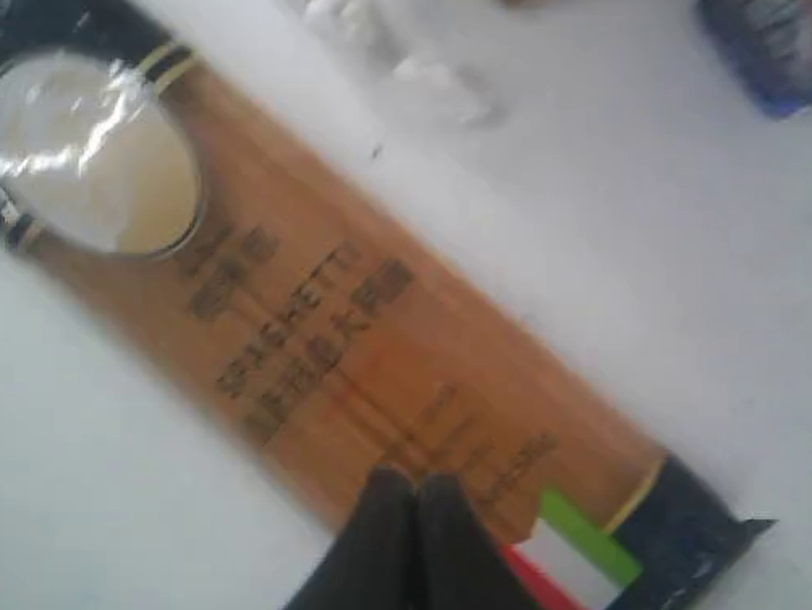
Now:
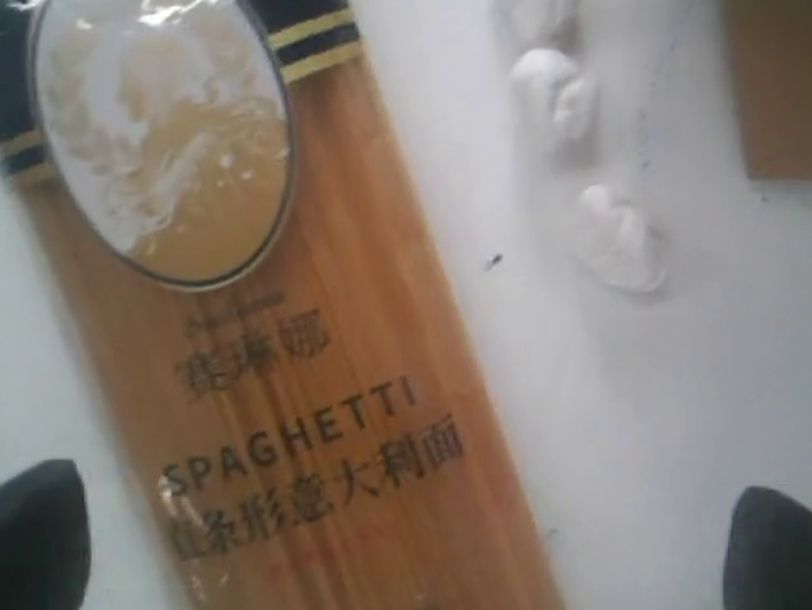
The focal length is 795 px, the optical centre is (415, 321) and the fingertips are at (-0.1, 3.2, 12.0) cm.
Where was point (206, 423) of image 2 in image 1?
[226, 337]
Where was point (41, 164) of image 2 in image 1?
[32, 223]
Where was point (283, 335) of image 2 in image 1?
[246, 252]
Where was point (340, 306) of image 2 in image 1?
[274, 216]
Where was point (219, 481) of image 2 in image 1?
[255, 371]
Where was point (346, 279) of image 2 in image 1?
[269, 197]
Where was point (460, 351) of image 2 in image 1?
[381, 215]
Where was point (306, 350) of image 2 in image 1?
[266, 254]
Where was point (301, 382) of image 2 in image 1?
[275, 277]
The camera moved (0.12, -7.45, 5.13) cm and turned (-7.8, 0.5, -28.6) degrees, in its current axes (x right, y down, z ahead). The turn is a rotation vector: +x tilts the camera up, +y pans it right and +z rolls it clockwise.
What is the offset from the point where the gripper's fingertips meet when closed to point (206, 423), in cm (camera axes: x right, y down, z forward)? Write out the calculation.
Match in image 1: (226, 337)
Lens distortion: small
Corrected for the turn = (226, 337) rotated by (7.8, -0.5, 28.6) degrees = (259, 137)
Shift in y = 137 - 423 = -286 px
Pixels from centre = 137 - 321 = -184 px
Depth = (focal length × move down - pixels from centre × move ahead) / shift = (795 × (-7.45) - (-184) × 5.13) / (-286) = (-5922.75 - (-943.92)) / (-286) = -4978.83 / (-286) = 17.4 cm
Right of the camera = (x - centre x) × depth / focal length = (206 - 415) × 17.4 / 795 = -4.6 cm
Down from the camera = (y - centre y) × depth / focal length = (423 - 321) × 17.4 / 795 = 2.2 cm
Offset = (right, down, depth) - fingertips = (-4.6, 2.2, 17.4) - (-0.1, 3.2, 12.0) = (-4.5, -1.0, 5.4) cm
Between the fingers? no
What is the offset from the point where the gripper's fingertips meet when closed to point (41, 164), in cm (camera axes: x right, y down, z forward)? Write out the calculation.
Match in image 1: (32, 223)
Lens distortion: small
Corrected for the turn = (32, 223) rotated by (7.8, -0.5, 28.6) degrees = (133, -69)
Shift in y = -69 - 164 = -233 px
Pixels from centre = -69 - 321 = -390 px
Depth = (focal length × move down - pixels from centre × move ahead) / shift = (795 × (-7.45) - (-390) × 5.13) / (-233) = (-5922.75 - (-2000.7)) / (-233) = -3922.05 / (-233) = 16.8 cm
Right of the camera = (x - centre x) × depth / focal length = (41 - 415) × 16.8 / 795 = -7.9 cm
Down from the camera = (y - centre y) × depth / focal length = (164 - 321) × 16.8 / 795 = -3.3 cm
Offset = (right, down, depth) - fingertips = (-7.9, -3.3, 16.8) - (-0.1, 3.2, 12.0) = (-7.8, -6.5, 4.8) cm
Between the fingers? no
